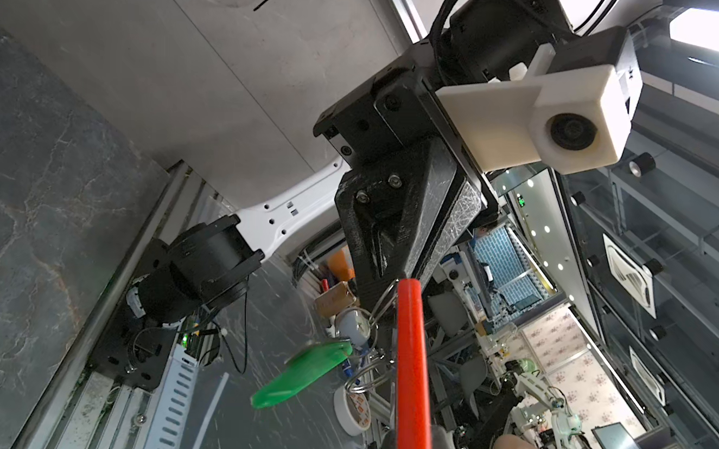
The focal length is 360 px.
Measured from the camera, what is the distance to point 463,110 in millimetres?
175

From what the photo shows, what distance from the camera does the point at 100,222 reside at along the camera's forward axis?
0.509m

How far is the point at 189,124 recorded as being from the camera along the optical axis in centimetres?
70.5

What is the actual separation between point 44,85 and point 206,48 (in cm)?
21.1

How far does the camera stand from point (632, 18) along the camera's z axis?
66.2 cm

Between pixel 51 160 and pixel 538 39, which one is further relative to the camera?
pixel 51 160

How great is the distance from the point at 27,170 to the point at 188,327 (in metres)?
0.234

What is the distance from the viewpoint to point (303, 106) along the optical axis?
704mm

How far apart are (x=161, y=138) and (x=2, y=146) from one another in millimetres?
263

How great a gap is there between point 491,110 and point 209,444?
0.467m

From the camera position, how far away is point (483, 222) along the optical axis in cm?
21.0

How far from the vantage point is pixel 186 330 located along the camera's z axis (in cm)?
51.3

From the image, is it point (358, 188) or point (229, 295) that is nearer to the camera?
point (358, 188)

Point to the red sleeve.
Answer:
[412, 385]

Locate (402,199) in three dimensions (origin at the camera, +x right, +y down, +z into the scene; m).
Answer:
(0.023, -0.011, 0.180)

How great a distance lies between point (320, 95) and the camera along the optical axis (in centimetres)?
69.7

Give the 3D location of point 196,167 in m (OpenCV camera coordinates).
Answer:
(-0.296, -0.097, 0.746)

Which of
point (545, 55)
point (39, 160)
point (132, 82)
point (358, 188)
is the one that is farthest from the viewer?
point (132, 82)
